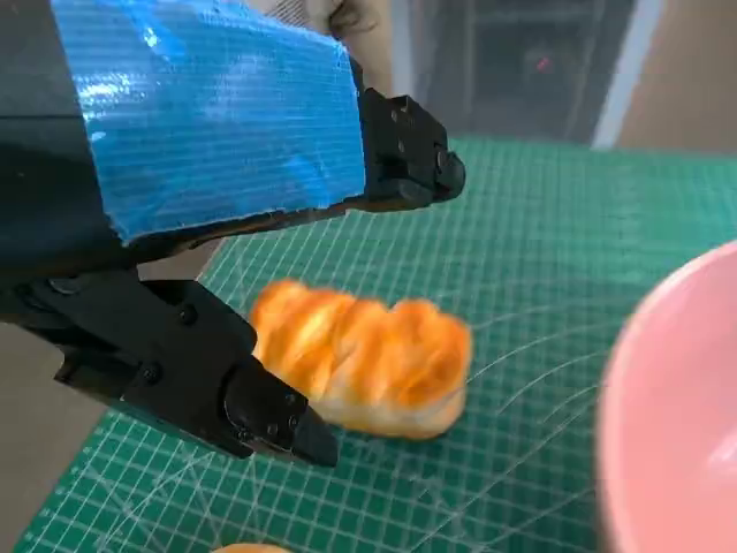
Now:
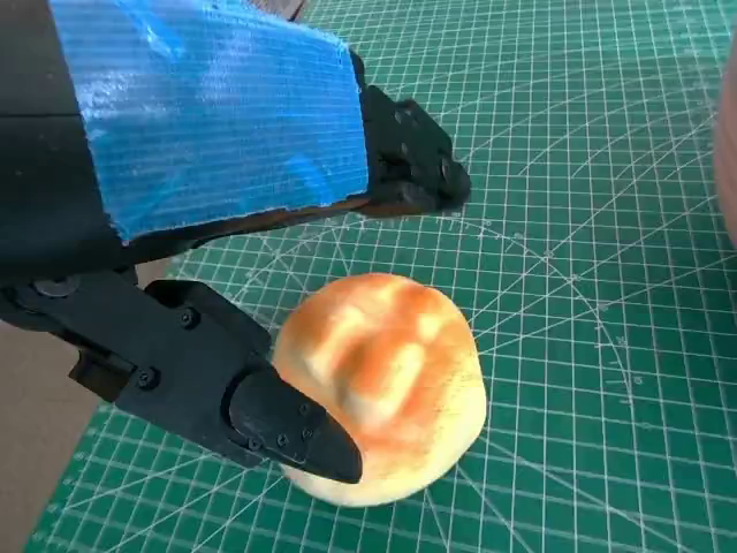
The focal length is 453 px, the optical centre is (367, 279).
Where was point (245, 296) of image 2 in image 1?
[148, 510]
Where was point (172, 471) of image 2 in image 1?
out of view
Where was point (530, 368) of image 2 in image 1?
out of view
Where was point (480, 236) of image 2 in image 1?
[397, 476]
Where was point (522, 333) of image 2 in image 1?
out of view
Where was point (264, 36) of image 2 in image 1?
on the gripper
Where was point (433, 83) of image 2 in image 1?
[385, 271]
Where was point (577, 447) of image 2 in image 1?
out of view
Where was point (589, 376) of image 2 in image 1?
out of view
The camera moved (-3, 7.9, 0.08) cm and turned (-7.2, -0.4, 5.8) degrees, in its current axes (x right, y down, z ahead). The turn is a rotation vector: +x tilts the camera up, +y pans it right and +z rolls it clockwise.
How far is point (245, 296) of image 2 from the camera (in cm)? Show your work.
Same point in image 1: (148, 510)
Lens distortion: small
With the camera's turn undone = (148, 510) rotated by (7.2, 0.4, -5.8) degrees = (184, 461)
Disparity in y = 461 - 296 = 165 px
Pixels from centre = 461 - 279 = 182 px
Depth = (focal length × move down - pixels from centre × move ahead) / disparity = (453 × 7.9 - 182 × 0.08) / 165 = (3578.7 - 14.56) / 165 = 3564.14 / 165 = 21.6 cm
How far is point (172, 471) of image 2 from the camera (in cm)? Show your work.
Same point in image 1: out of view, so can't triangulate
Estimated depth ≈ 17.2 cm
